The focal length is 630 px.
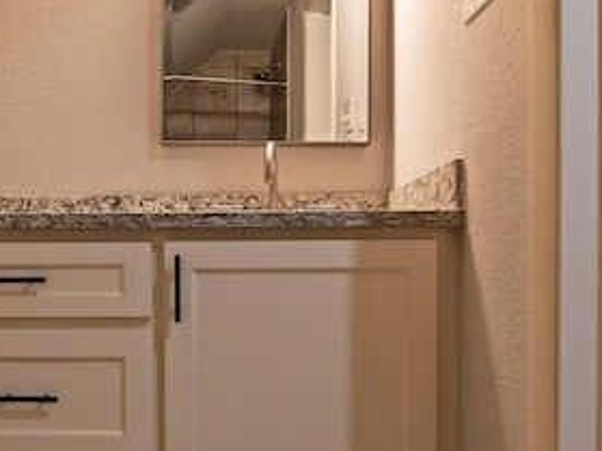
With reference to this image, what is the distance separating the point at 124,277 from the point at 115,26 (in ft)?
3.00

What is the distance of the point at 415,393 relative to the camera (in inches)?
49.8

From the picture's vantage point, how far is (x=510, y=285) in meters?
1.09

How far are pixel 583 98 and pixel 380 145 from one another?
3.03 feet

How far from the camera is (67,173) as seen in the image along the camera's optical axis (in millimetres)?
1752

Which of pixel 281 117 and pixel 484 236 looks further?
pixel 281 117

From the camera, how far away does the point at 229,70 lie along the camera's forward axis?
6.02ft

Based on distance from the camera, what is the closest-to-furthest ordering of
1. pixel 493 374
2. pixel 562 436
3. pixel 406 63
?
1. pixel 562 436
2. pixel 493 374
3. pixel 406 63

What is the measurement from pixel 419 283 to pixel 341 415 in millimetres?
304

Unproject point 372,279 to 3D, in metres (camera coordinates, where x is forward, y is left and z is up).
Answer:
(1.28, -0.13, -0.11)

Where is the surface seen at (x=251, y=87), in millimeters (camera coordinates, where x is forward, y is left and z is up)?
(1838, 155, 391)

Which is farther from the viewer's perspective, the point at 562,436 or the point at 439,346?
the point at 439,346

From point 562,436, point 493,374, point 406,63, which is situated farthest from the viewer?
point 406,63

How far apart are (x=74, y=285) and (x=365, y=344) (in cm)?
60

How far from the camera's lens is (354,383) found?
125cm

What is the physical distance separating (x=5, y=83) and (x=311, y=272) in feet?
3.67

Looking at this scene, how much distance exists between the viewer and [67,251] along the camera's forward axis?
1215mm

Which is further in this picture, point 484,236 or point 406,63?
point 406,63

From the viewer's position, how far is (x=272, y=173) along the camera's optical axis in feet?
5.67

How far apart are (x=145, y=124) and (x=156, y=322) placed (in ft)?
2.53

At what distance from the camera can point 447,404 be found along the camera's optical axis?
1282mm

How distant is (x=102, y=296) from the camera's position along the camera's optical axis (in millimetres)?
1212

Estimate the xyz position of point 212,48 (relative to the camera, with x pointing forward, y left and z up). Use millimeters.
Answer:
(1831, 266, 503)
